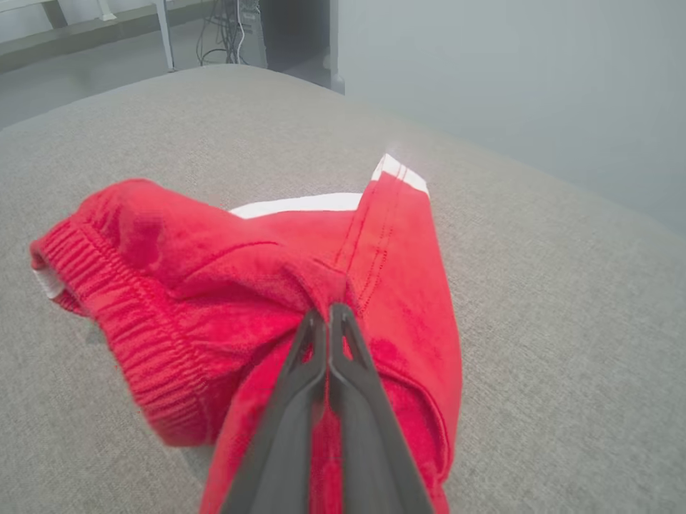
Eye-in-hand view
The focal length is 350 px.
Give the depth of point [431, 303] relative to the camera.
=> 19 centimetres from the camera.
From where this photo was taken, how far away is point [657, 148]?
=> About 48 centimetres.
depth of point [66, 248]
=> 12 centimetres or so.
What is the distance between point [567, 343] and point [431, 303], measured point to point?
=> Best guess: 8 centimetres.
Let me know the depth of point [463, 281].
=> Looks like 23 centimetres.
Checking: how far is point [603, 357] from my camera right now?
=> The depth is 19 centimetres.
Looking at this photo, what's the depth of point [644, 119]?
=> It's about 48 centimetres away.
